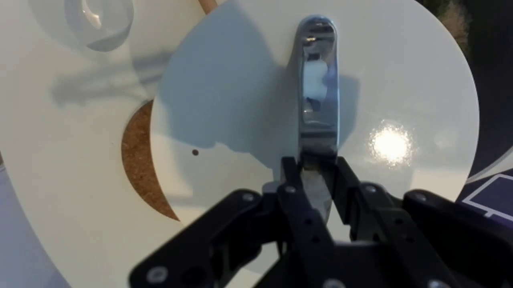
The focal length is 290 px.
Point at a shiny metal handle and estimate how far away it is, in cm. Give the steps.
Position in the image: (319, 97)
Endpoints: (299, 87), (338, 86)
Apparent size = √((338 − 299)² + (87 − 86)²) = 39 px
Actual size ≈ 2.0 cm
Depth = focal length × actual size / apparent size = 290 × 2.0 / 39 = 14.9 cm
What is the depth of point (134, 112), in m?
0.356
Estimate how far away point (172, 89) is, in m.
0.176
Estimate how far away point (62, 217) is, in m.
0.428
